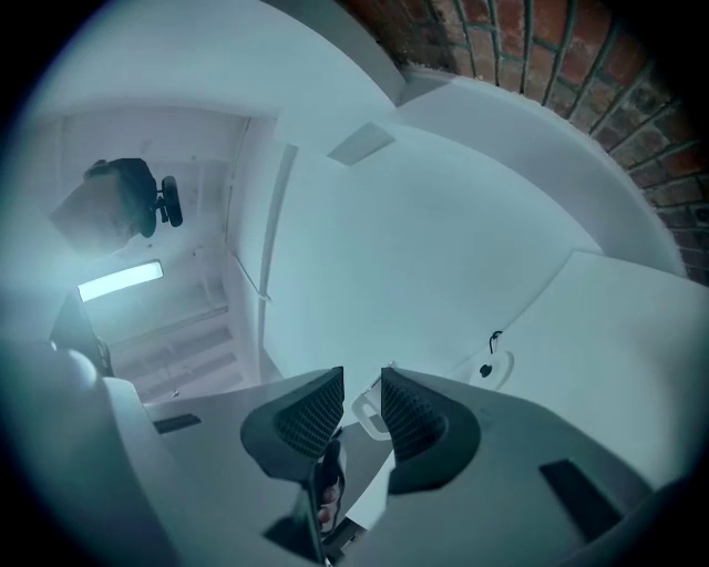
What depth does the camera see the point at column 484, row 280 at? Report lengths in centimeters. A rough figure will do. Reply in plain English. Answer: The image puts the point at column 484, row 280 at a depth of 44 centimeters.
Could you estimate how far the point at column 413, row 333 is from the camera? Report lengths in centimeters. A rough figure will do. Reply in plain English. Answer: The camera sees the point at column 413, row 333 at a depth of 62 centimeters.
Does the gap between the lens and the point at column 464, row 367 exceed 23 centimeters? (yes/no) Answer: Yes.
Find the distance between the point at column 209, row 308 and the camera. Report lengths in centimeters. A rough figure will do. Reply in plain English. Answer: The z-distance from the camera to the point at column 209, row 308 is 211 centimeters.
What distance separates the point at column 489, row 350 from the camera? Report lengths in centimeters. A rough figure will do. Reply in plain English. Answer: Looking through the camera, the point at column 489, row 350 is about 44 centimeters away.
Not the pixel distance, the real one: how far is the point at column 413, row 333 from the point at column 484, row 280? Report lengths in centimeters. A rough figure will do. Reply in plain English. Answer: The point at column 413, row 333 and the point at column 484, row 280 are 32 centimeters apart.
